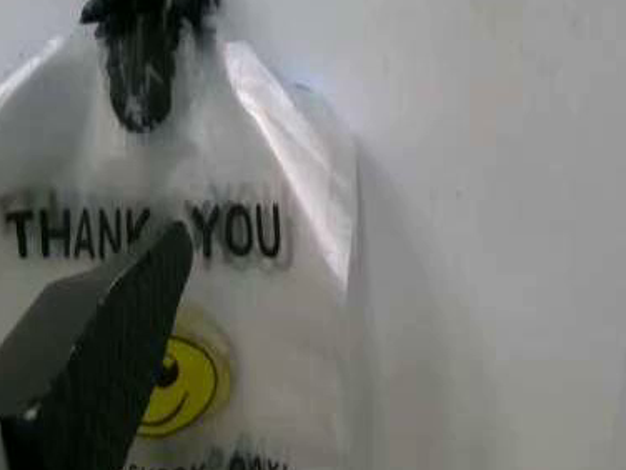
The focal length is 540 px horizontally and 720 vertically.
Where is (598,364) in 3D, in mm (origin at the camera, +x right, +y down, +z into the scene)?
(217, 74, 395)

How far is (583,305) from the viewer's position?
0.39 m

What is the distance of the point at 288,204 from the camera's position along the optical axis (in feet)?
1.21

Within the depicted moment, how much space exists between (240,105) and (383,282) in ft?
0.48

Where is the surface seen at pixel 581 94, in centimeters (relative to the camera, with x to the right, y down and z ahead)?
(19.7, -7.7, 38.1)

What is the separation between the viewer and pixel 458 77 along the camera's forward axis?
1.299ft

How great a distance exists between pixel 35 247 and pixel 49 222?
18 mm

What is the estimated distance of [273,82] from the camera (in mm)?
396

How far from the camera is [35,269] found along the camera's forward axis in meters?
0.42

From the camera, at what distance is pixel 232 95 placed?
39.4cm

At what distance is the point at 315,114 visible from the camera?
0.40m

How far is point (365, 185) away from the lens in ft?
1.36

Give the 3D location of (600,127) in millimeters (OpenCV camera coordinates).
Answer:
(211, -59, 380)

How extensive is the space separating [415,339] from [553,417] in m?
0.12

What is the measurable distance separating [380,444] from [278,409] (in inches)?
3.82

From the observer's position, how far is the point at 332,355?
36.2 centimetres

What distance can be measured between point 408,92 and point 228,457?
240mm

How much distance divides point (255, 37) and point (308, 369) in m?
0.19
